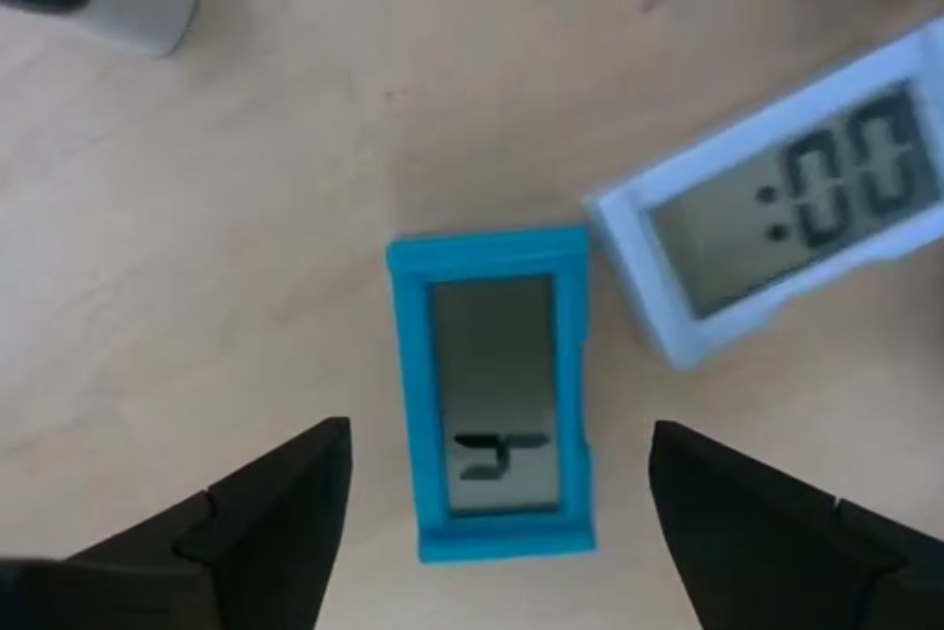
From the camera's viewpoint, should the white clock located at <806, 193> be moved right or left to close the sideways gap to the blue clock located at <493, 391>?
Answer: Left
Looking from the camera, where would a wedge on the white clock located at <806, 193> stop it from drifting sideways into the blue clock located at <493, 391>, right or left?
Answer: Left
Starting a slow downward pan at the top of the picture, which would a viewer see before the other: the blue clock located at <493, 391> or the white clock located at <806, 193>?
Answer: The white clock
